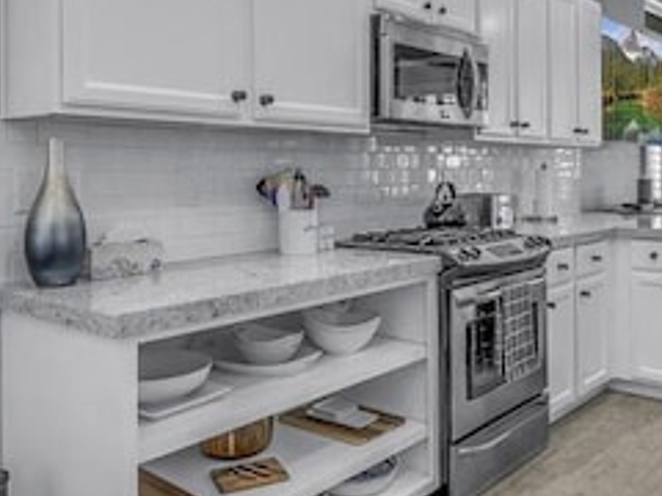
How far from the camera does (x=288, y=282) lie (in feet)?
6.95

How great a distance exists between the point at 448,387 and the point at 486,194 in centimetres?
145

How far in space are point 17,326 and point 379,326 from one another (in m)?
1.20

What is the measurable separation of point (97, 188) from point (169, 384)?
0.70 meters

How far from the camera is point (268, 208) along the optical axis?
9.43 feet

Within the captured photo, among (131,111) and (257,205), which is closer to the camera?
(131,111)

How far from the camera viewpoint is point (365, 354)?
2.57 m

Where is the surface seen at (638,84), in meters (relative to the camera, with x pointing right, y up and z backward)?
(2.44, 1.30, -5.63)

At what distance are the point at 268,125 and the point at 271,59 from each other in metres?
0.22

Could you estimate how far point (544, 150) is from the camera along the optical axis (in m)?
4.57

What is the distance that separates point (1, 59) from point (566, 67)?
3061 millimetres

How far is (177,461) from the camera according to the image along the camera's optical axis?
2436 mm

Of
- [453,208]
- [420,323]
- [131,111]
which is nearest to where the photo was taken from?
[131,111]

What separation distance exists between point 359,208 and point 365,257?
65 cm

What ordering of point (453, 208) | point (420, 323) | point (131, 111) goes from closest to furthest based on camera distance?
1. point (131, 111)
2. point (420, 323)
3. point (453, 208)

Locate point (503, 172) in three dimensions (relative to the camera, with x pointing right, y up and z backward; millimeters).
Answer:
(1000, 447, -4203)

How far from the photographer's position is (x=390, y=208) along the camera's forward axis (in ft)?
11.3

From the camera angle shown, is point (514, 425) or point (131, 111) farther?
point (514, 425)

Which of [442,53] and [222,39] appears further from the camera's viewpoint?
[442,53]

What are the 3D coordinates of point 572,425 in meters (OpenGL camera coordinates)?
(1.17, -0.84, -3.59)

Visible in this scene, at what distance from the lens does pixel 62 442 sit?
194 cm

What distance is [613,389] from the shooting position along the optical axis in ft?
13.5

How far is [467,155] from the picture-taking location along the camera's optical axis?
12.9 ft
